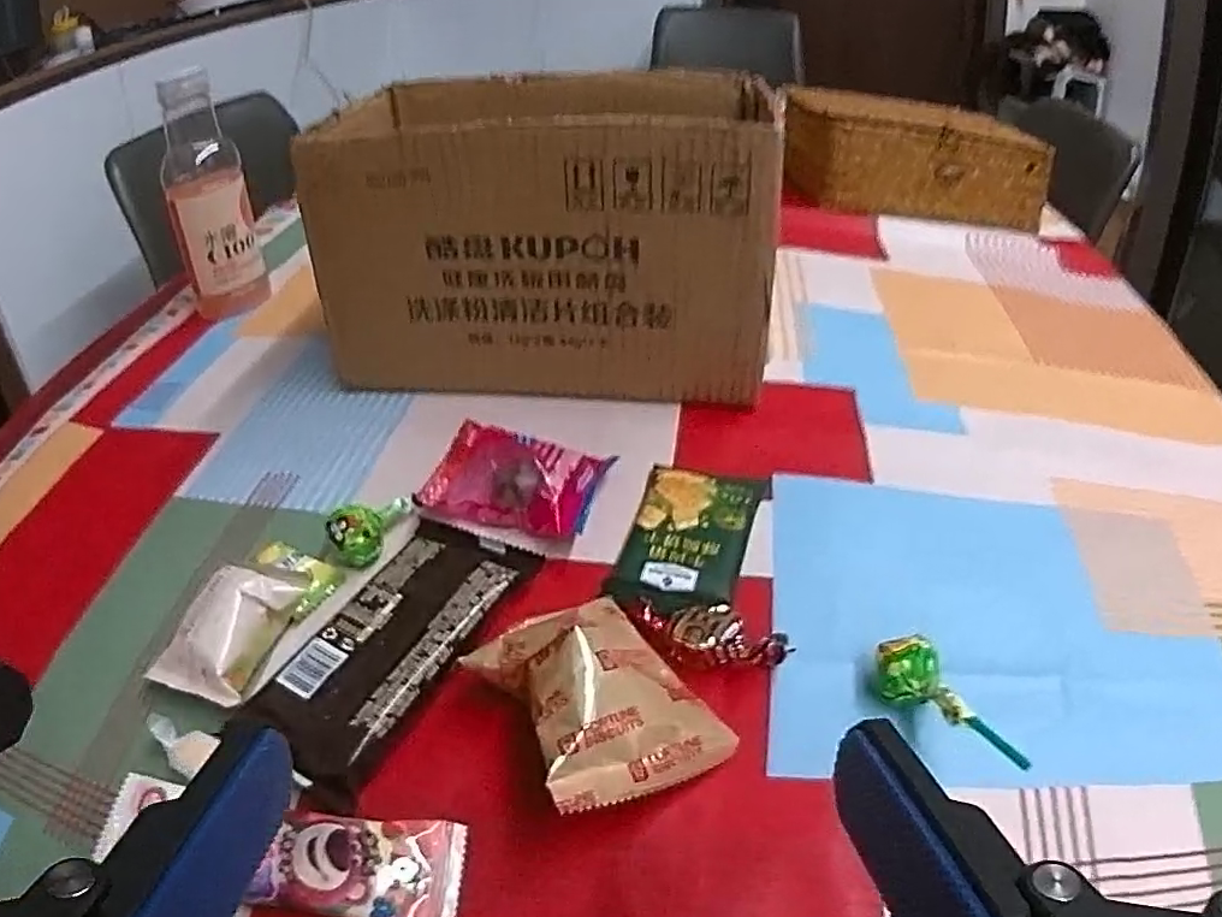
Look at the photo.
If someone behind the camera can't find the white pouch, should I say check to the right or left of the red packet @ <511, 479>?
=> left
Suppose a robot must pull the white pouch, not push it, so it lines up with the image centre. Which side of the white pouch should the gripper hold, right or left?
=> right
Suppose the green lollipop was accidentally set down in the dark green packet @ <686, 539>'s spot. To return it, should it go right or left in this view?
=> right
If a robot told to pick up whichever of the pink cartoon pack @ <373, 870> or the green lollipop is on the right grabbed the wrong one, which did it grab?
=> the pink cartoon pack
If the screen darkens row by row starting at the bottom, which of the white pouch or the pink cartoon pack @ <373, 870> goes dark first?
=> the pink cartoon pack
